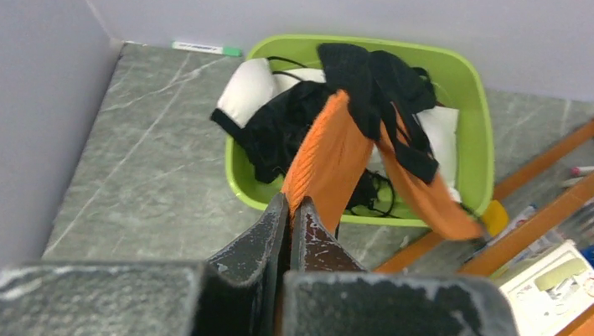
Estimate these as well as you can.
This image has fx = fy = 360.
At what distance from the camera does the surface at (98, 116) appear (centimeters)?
roughly 59.5 centimeters
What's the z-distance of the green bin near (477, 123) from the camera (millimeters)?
roughly 508 millimeters
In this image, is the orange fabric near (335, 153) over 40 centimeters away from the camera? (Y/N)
N
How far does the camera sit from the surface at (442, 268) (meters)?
roughly 0.494 meters
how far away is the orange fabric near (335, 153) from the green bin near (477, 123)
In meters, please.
roughly 0.432 meters
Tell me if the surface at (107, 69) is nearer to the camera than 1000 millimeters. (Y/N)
Y
